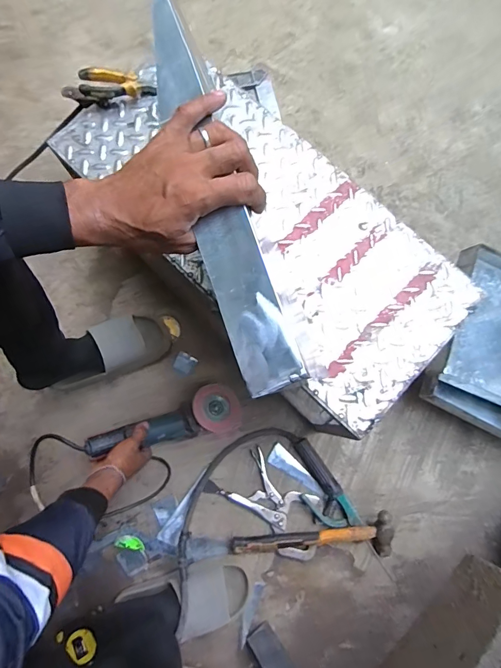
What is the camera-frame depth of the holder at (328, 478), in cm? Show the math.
Edges: (298, 440), (356, 525)
True size across the view ~ 21.4 cm
Apparent size = sqrt((356 - 298)**2 + (525 - 440)**2) = 103 px
Focal length ~ 390 px
Distance = focal length * true size / apparent size = 390 * 21.4 / 103 = 81.0 cm
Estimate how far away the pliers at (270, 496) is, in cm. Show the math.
Edges: (250, 449), (310, 559)
True size across the view ~ 25.9 cm
Apparent size = sqrt((310 - 250)**2 + (559 - 449)**2) = 125 px
Distance = focal length * true size / apparent size = 390 * 25.9 / 125 = 80.8 cm
